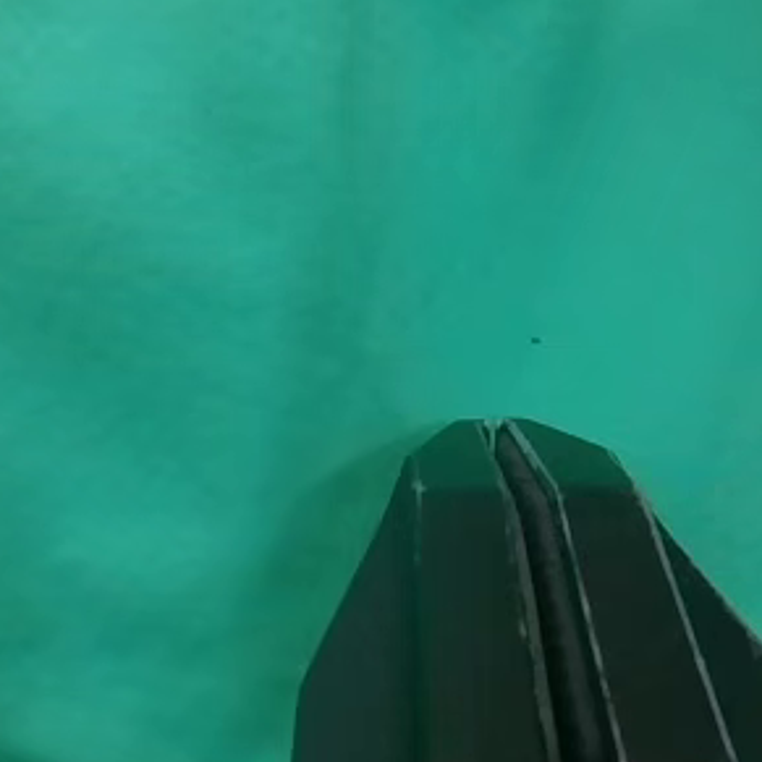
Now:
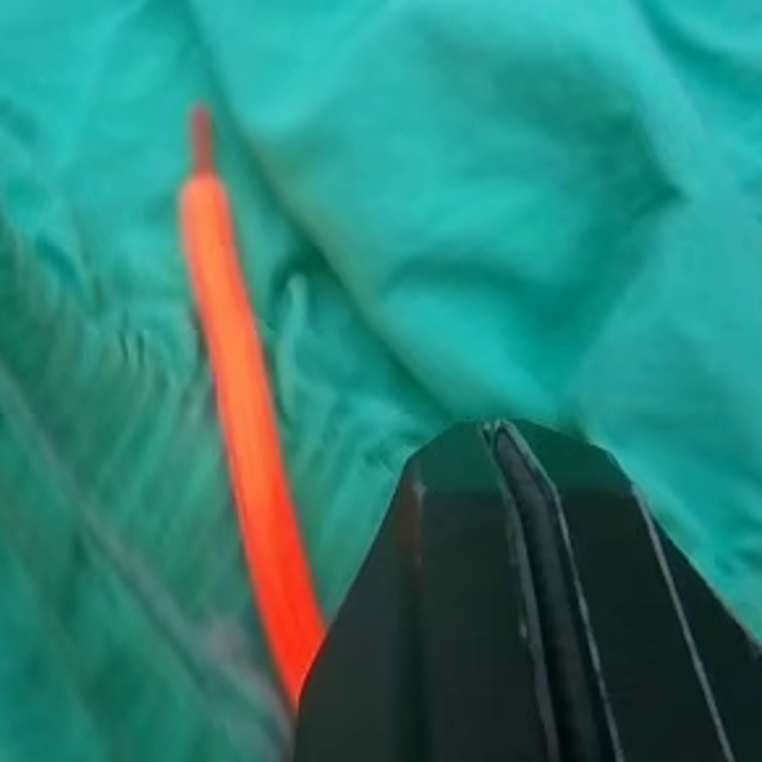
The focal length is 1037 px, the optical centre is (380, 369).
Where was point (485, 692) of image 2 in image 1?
on the gripper
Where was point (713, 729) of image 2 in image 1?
on the gripper
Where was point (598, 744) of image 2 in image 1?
on the gripper
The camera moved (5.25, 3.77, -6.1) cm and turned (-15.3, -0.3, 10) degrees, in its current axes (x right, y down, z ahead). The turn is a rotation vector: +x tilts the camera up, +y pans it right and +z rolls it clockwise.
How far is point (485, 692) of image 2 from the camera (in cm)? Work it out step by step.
Same point in image 1: it moves with the camera, so can't triangulate
Depth: about 5.9 cm
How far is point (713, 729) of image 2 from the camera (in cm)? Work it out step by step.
Same point in image 1: it moves with the camera, so can't triangulate
Depth: about 6.0 cm
